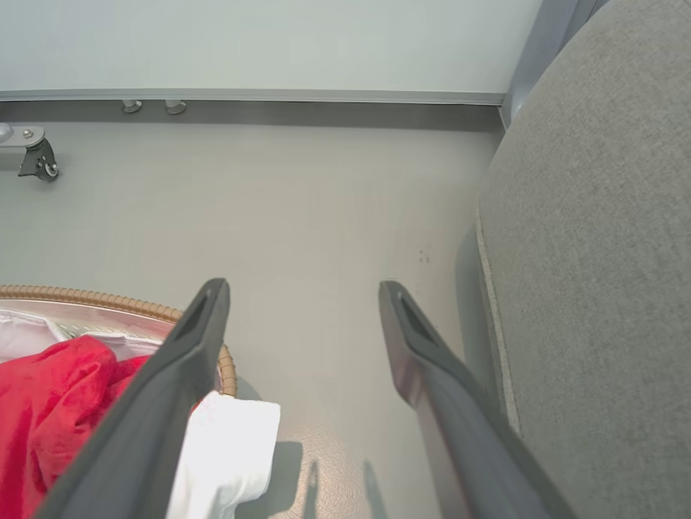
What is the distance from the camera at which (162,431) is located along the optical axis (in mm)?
64

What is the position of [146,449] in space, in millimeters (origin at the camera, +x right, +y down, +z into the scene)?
(-34, 33, 60)

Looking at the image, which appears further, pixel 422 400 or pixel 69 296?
pixel 69 296

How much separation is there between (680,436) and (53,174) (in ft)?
2.46

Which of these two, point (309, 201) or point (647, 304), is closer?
point (647, 304)

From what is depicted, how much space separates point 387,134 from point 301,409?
46.0 centimetres

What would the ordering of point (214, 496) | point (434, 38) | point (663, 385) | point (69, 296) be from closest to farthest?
point (663, 385) → point (214, 496) → point (69, 296) → point (434, 38)

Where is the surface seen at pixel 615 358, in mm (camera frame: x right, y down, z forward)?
(126, 47, 193)

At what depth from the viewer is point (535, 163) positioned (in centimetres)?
28.8

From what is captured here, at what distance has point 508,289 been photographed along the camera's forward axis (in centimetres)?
31.1

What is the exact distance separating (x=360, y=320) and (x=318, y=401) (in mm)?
105

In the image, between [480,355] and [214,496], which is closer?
[214,496]

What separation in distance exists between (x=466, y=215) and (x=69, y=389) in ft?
1.63

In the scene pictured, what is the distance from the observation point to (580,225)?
23.0cm

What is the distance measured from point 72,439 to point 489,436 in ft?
0.80

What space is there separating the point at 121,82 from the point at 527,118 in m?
0.59

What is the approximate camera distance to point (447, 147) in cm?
62.9

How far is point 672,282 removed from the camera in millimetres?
174

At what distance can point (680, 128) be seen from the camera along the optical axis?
18.9 centimetres

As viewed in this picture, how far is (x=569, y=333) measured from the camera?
22.7 centimetres

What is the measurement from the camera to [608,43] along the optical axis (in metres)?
0.24

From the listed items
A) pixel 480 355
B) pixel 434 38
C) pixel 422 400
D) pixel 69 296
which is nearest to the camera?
pixel 422 400

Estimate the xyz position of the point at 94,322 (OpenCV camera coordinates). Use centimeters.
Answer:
(-22.4, 5.7, 30.5)
